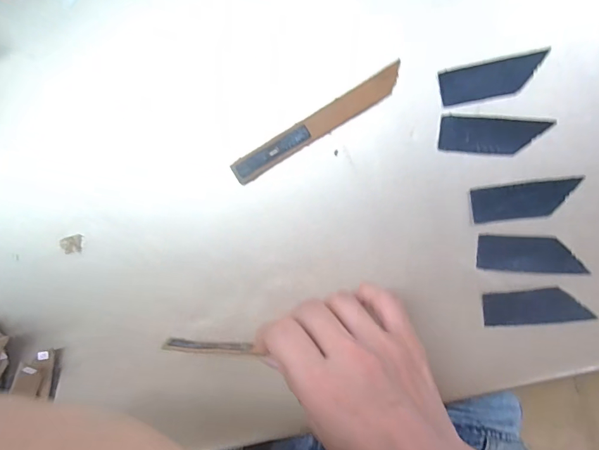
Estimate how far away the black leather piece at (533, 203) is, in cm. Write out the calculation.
Edges: (469, 195), (580, 183)
Real size ≈ 6.9 cm
Size in the image = √((580 − 469)² + (195 − 183)²) = 112 px
Focal length ≈ 420 px
Depth = focal length × real size / size in the image = 420 × 6.9 / 112 = 25.9 cm
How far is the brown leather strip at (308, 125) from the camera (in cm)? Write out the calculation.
Edges: (235, 177), (398, 74)
Real size ≈ 12.7 cm
Size in the image = √((398 − 235)² + (177 − 74)²) = 193 px
Depth = focal length × real size / size in the image = 420 × 12.7 / 193 = 27.6 cm
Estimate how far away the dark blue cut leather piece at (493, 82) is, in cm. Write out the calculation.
Edges: (437, 76), (548, 53)
Real size ≈ 7.1 cm
Size in the image = √((548 − 437)² + (76 − 53)²) = 113 px
Depth = focal length × real size / size in the image = 420 × 7.1 / 113 = 26.4 cm
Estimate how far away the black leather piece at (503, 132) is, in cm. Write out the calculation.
Edges: (440, 120), (552, 126)
Real size ≈ 7.0 cm
Size in the image = √((552 − 440)² + (126 − 120)²) = 112 px
Depth = focal length × real size / size in the image = 420 × 7.0 / 112 = 26.2 cm
